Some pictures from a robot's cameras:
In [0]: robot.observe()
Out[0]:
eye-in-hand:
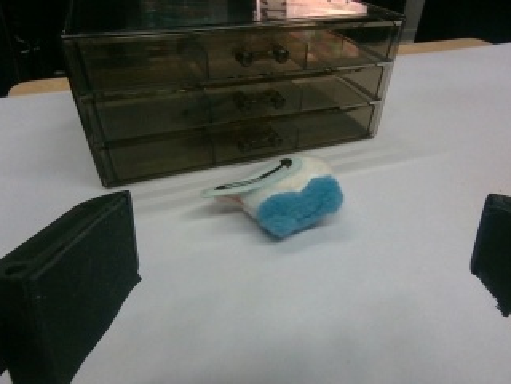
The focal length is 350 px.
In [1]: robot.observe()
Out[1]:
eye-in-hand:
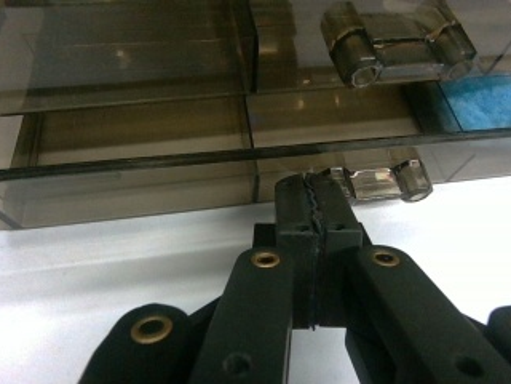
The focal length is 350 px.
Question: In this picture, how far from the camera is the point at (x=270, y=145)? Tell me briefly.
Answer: Measured from the camera, the point at (x=270, y=145) is 12.4cm away.

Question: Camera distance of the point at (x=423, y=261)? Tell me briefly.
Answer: From the lens, the point at (x=423, y=261) is about 11.4cm away.

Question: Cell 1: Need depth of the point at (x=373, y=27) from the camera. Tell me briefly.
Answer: The point at (x=373, y=27) appears at a camera distance of 8.0cm.

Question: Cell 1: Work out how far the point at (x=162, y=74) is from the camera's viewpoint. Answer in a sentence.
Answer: Along the camera's viewing axis, the point at (x=162, y=74) is 8.4cm out.

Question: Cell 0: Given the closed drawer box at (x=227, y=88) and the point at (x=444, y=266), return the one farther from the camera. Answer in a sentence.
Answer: Of the closed drawer box at (x=227, y=88) and the point at (x=444, y=266), the more remote from the camera is the closed drawer box at (x=227, y=88).

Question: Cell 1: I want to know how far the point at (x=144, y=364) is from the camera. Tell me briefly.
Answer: The point at (x=144, y=364) sits 5.0cm from the camera.

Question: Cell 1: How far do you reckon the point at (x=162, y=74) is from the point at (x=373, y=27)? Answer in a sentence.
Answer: The actual distance between the point at (x=162, y=74) and the point at (x=373, y=27) is close to 5.1cm.

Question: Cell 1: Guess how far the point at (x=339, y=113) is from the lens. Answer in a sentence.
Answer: Along the camera's viewing axis, the point at (x=339, y=113) is 13.4cm out.

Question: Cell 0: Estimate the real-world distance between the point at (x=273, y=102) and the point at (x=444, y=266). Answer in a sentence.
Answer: A straight line from the point at (x=273, y=102) to the point at (x=444, y=266) would be 15.9cm long.

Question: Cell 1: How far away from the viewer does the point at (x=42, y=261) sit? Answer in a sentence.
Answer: From the look of it, the point at (x=42, y=261) is 10.8cm from the camera.

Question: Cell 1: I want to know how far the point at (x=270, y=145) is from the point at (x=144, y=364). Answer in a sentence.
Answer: A straight line from the point at (x=270, y=145) to the point at (x=144, y=364) would be 8.8cm long.

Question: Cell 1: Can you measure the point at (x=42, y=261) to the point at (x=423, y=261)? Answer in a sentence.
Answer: The vector from the point at (x=42, y=261) to the point at (x=423, y=261) has a length of 12.2cm.

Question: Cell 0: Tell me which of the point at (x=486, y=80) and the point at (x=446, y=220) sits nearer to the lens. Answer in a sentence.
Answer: For the point at (x=486, y=80) versus the point at (x=446, y=220), closer to the camera is the point at (x=446, y=220).

